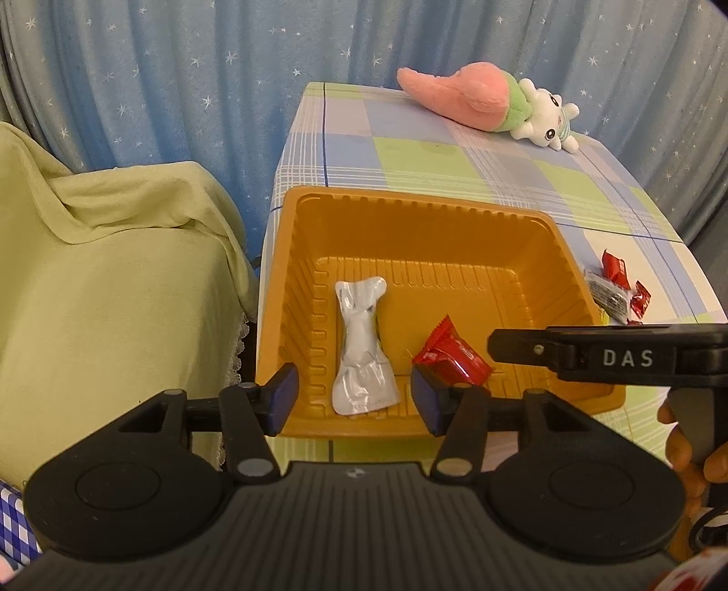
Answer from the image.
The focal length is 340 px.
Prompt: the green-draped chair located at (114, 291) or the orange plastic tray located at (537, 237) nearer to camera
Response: the orange plastic tray

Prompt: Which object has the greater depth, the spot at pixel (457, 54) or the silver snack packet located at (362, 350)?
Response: the spot at pixel (457, 54)

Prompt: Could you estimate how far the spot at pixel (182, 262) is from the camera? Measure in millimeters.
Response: 733 mm

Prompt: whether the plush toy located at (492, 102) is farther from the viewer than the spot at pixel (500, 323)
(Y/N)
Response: Y

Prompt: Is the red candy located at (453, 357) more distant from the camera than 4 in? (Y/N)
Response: Y

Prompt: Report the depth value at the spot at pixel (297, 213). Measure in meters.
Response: 0.278 m

